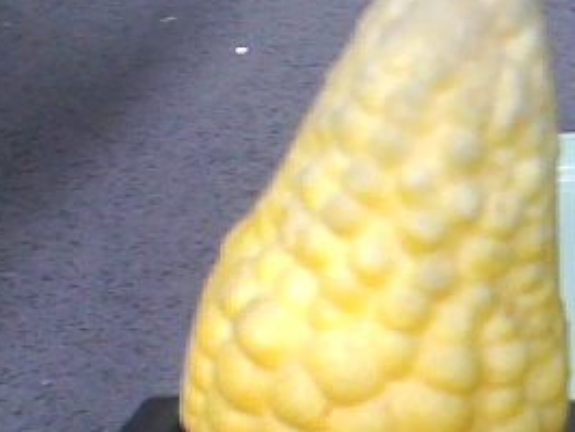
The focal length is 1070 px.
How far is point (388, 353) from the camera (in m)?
0.09
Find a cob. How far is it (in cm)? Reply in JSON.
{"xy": [375, 394], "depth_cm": 9.3}
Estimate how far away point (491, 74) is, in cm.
9.0
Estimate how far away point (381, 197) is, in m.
0.09
